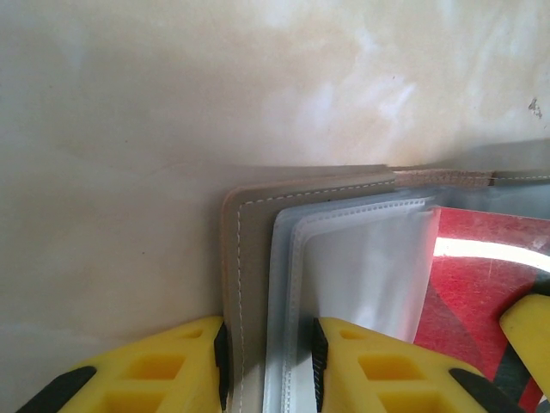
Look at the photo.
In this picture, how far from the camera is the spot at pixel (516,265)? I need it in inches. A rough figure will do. 4 in or so.
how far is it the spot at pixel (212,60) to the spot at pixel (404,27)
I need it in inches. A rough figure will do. Somewhere around 2 in.
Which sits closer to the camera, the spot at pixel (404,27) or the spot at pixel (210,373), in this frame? The spot at pixel (210,373).
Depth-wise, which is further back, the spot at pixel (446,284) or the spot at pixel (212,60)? The spot at pixel (446,284) is further away.
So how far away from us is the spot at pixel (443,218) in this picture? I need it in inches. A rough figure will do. I'd say 4 in.
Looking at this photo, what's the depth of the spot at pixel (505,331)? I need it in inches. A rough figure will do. That's 4 in.
